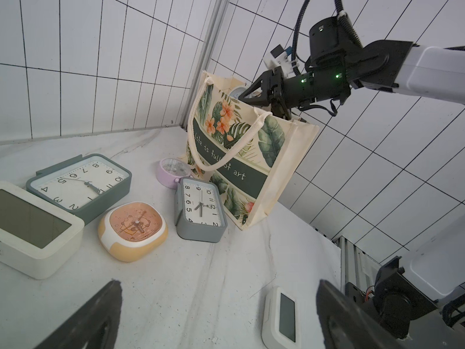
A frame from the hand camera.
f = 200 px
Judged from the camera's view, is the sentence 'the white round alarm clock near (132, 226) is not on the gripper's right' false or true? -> True.
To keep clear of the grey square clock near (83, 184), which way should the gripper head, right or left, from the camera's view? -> Right.
